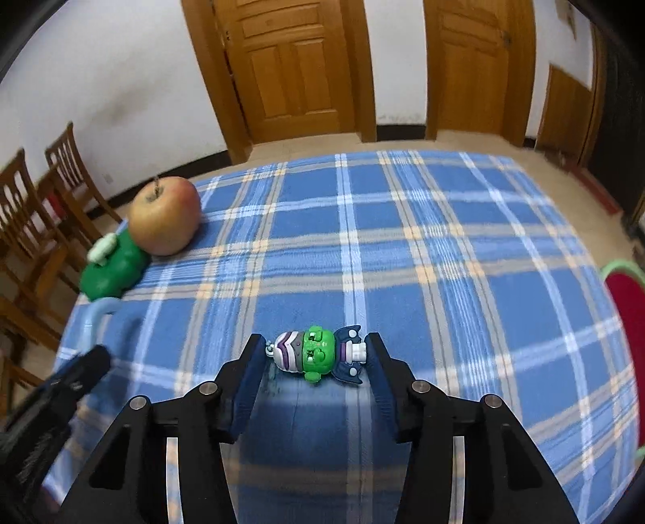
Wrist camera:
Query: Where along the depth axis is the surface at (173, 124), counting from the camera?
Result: 48.3 inches
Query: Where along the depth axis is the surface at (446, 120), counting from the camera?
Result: 57.8 inches
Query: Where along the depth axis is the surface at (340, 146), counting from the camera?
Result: 57.7 inches
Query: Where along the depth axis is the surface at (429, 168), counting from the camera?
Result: 8.8 inches
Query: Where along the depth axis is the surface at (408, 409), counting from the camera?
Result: 2.6 inches
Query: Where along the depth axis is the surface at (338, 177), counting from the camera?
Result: 8.9 inches
